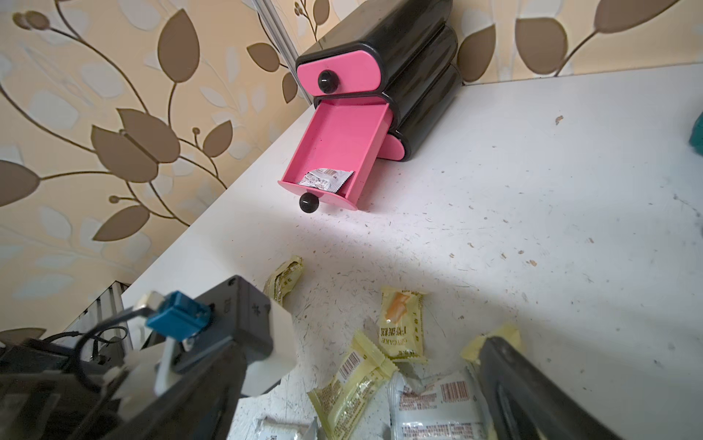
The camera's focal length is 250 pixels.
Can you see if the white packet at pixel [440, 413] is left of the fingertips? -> No.
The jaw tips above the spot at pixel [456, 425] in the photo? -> Yes.
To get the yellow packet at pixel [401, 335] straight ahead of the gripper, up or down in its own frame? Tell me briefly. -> It's down.
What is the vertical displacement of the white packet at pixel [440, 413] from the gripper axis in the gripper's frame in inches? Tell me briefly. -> I'd say 5.0 in down.
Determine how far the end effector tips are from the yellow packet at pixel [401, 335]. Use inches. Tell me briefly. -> About 6.3 in straight-line.
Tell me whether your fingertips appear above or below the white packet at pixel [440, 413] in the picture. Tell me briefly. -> The fingertips appear above the white packet at pixel [440, 413] in the picture.
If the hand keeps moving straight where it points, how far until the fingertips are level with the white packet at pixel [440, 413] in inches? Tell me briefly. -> 1.8 in more.
